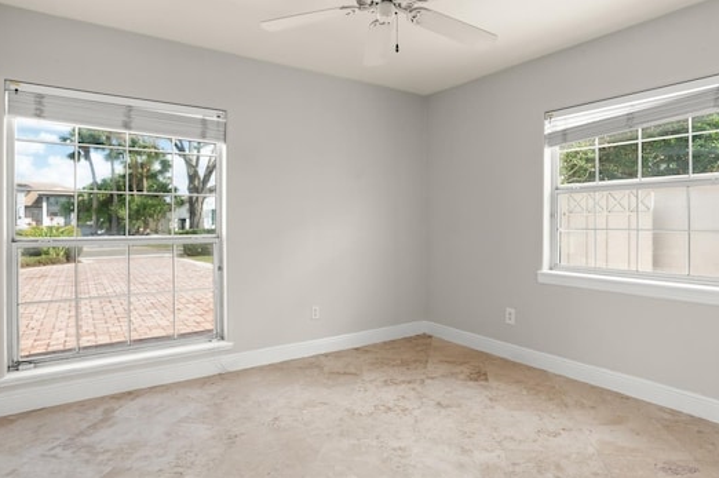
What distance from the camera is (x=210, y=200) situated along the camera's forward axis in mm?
3749

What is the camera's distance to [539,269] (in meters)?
3.67

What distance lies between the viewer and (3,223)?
2.98 m

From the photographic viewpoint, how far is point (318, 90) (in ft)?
13.6

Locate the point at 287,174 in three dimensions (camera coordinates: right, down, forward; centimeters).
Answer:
(-60, -55, 399)

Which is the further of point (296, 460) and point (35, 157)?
point (35, 157)

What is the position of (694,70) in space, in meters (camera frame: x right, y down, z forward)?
(2.00, -1.00, 2.65)

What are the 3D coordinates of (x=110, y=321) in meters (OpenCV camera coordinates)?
(-1.74, 0.58, 3.45)

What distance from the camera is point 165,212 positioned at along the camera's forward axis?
11.8ft

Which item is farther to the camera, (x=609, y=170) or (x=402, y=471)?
(x=609, y=170)

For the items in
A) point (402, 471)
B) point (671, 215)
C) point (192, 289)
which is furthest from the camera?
point (192, 289)

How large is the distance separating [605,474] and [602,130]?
7.30ft

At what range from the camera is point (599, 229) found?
3.35 metres

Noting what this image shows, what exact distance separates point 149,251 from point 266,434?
1.66 m

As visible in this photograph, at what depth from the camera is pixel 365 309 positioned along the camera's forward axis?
449 cm

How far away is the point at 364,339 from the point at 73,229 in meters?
2.48

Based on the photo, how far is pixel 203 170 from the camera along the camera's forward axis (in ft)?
12.2

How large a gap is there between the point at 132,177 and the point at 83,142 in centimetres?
36

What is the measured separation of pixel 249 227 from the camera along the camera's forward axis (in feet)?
12.5

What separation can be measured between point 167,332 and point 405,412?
1897 mm

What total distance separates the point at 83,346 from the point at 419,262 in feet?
9.62

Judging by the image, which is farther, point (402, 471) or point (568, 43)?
point (568, 43)

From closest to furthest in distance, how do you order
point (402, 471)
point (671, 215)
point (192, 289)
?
1. point (402, 471)
2. point (671, 215)
3. point (192, 289)
